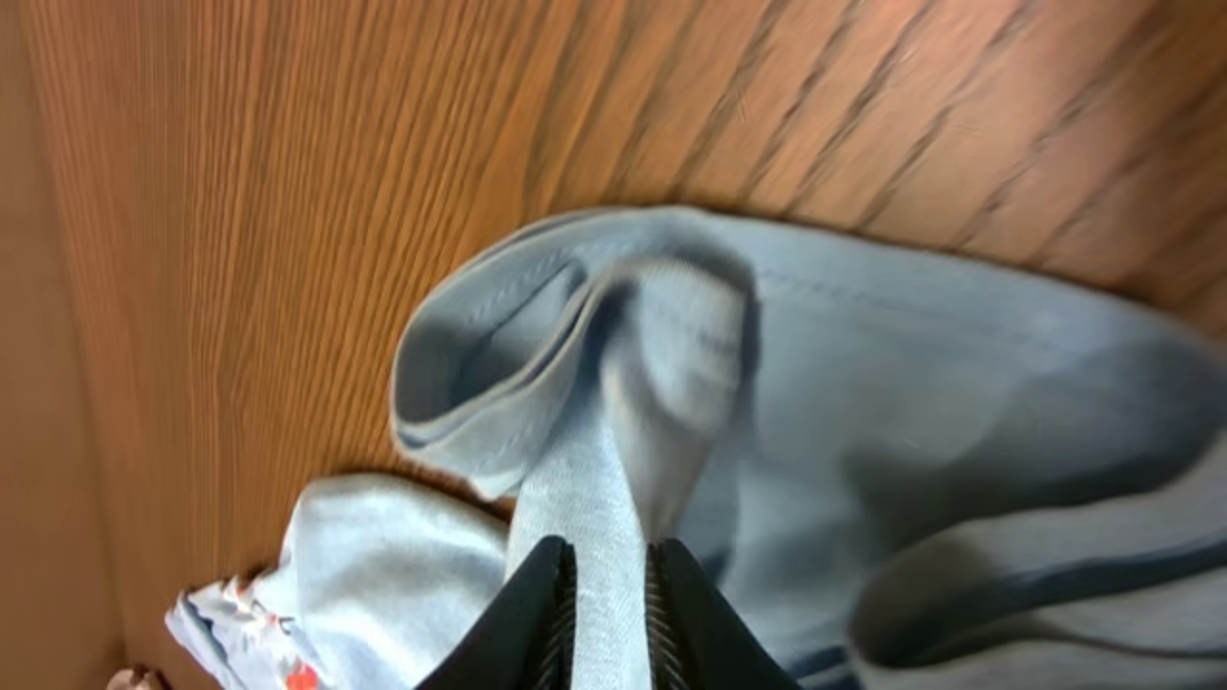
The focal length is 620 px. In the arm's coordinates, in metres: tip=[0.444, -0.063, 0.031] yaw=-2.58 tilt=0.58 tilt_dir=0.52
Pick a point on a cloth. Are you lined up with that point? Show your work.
Cloth: at (798, 395)
Going straight down, the gripper lands at: (698, 471)
Gap right in the image: about 0.015 m
Gap up in the image: about 0.019 m
Image right, in the arm's axes = (cos(yaw), sin(yaw)) = (cos(-2.58), sin(-2.58)) = (-0.846, -0.533)
Image up, in the arm's axes = (-sin(yaw), cos(yaw)) = (0.533, -0.846)
Move = gap right * image right + gap up * image up = 0.015 * (-0.846, -0.533) + 0.019 * (0.533, -0.846) = (-0.003, -0.024) m
Goal = tip + move = (0.444, -0.063) + (-0.003, -0.024) = (0.441, -0.087) m
Length of the move = sqrt((-0.003)^2 + (-0.024)^2) = 0.024 m
Lined up (within 0.02 m)? 0.024 >= 0.02, so no
